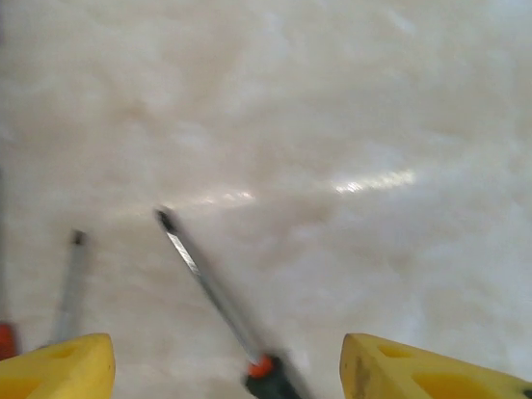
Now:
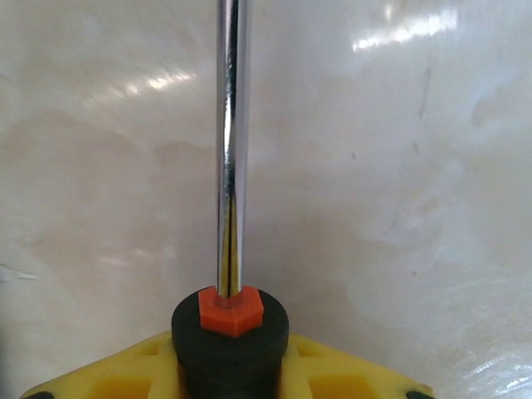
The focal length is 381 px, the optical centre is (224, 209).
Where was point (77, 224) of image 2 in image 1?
[134, 334]
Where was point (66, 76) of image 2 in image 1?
[143, 273]
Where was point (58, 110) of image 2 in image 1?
[137, 285]
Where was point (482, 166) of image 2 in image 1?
[304, 324]
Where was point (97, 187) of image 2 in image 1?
[147, 318]
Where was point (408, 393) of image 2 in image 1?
on the gripper
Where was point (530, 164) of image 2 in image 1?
[322, 324]
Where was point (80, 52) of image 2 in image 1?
[150, 265]
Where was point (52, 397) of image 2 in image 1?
on the gripper
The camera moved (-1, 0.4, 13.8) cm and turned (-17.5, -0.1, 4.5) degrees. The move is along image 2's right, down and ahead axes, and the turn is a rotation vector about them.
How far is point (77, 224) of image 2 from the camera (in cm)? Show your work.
In image 1: (134, 334)
Lens distortion: small
With the camera's turn undone = (134, 334) rotated by (17.5, 0.1, -4.5) degrees = (144, 220)
Shift in x = 144 - 77 = 67 px
Pixels from centre = 144 - 224 = -80 px
Depth = (focal length × move right - pixels from centre × move ahead) / shift = (381 × (-1) - (-80) × 13.8) / 67 = (-381 - (-1104)) / 67 = 723 / 67 = 10.8 cm
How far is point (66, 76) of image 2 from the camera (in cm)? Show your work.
In image 1: (143, 273)
Lens distortion: small
With the camera's turn undone = (143, 273) rotated by (17.5, 0.1, -4.5) degrees = (145, 162)
Shift in y = 162 - 76 = 86 px
Pixels from centre = 162 - 209 = -47 px
Depth = (focal length × move down - pixels from centre × move ahead) / shift = (381 × 0.4 - (-47) × 13.8) / 86 = (152.4 - (-648.6)) / 86 = 801 / 86 = 9.3 cm
